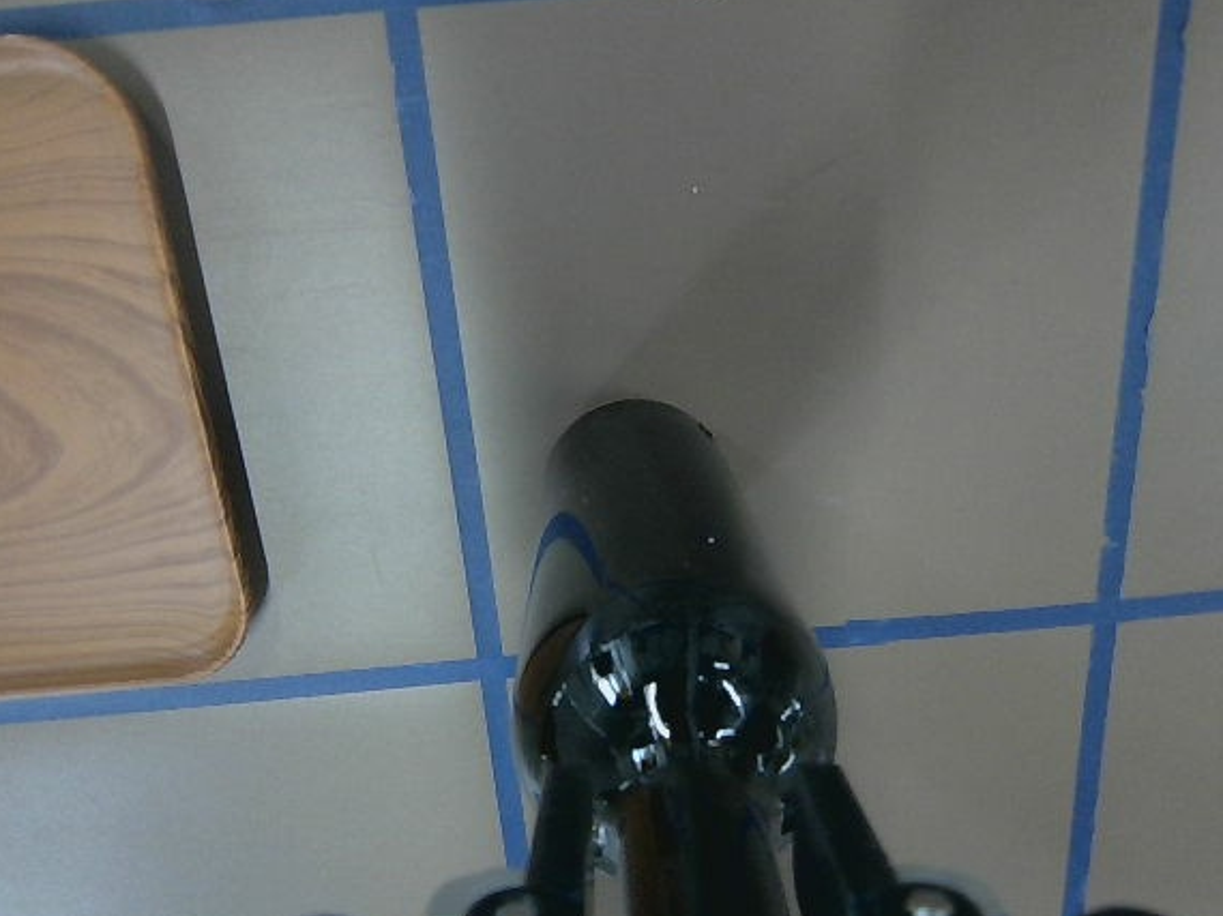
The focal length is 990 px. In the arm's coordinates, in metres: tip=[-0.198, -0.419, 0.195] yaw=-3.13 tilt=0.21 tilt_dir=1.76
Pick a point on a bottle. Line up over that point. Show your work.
Bottle: pixel (640, 509)
Spot straight below the gripper: (671, 700)
Error right in the image ≈ -0.002 m
Error up in the image ≈ 0.014 m
Image right, in the arm's axes = (cos(yaw), sin(yaw)) = (cos(-3.13), sin(-3.13)) = (-1.000, -0.012)
Image up, in the arm's axes = (-sin(yaw), cos(yaw)) = (0.012, -1.000)
Move = error right × image right + error up × image up = -0.002 × (-1.000, -0.012) + 0.014 × (0.012, -1.000) = (0.002, -0.014) m
New position = tip + move = (-0.198, -0.419) + (0.002, -0.014) = (-0.196, -0.433) m
Length of the move = √(0.002² + (-0.014)²) = 0.014 m
Lined up before moving (within 0.02 m)? 0.014 < 0.02, so yes
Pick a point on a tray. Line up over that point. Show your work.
Tray: pixel (54, 380)
Spot straight below the gripper: (671, 700)
Error right in the image ≈ -0.197 m
Error up in the image ≈ 0.032 m
Image right, in the arm's axes = (cos(yaw), sin(yaw)) = (cos(-3.13), sin(-3.13)) = (-1.000, -0.012)
Image up, in the arm's axes = (-sin(yaw), cos(yaw)) = (0.012, -1.000)
Move = error right × image right + error up × image up = -0.197 × (-1.000, -0.012) + 0.032 × (0.012, -1.000) = (0.197, -0.030) m
New position = tip + move = (-0.198, -0.419) + (0.197, -0.030) = (-0.001, -0.449) m
Length of the move = √(0.197² + (-0.030)²) = 0.199 m
Lined up before moving (within 0.02 m)? 0.199 ≥ 0.02, so no
